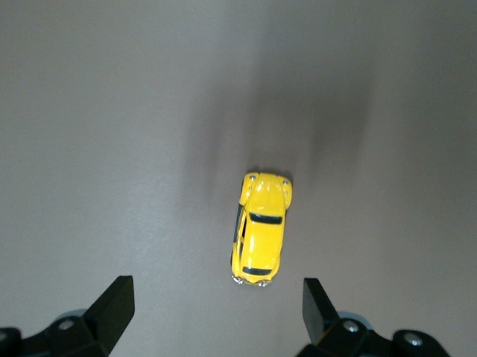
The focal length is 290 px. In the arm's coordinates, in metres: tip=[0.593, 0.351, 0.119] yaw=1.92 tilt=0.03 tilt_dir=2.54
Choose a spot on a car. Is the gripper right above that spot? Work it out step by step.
Car: at (260, 228)
Going straight down, the gripper lands at: (225, 227)
Error right in the picture ≈ 0.031 m
Error up in the picture ≈ 0.008 m
Picture right, in the arm's axes = (cos(yaw), sin(yaw)) = (cos(1.92), sin(1.92)) = (-0.342, 0.940)
Picture up, in the arm's axes = (-sin(yaw), cos(yaw)) = (-0.940, -0.342)
Move = error right × picture right + error up × picture up = 0.031 × (-0.342, 0.940) + 0.008 × (-0.940, -0.342) = (-0.018, 0.026) m
Goal = tip + move = (0.593, 0.351) + (-0.018, 0.026) = (0.575, 0.377) m
Distance to move = √((-0.018)² + 0.026²) = 0.032 m
Lined up (within 0.02 m)? 0.032 ≥ 0.02, so no
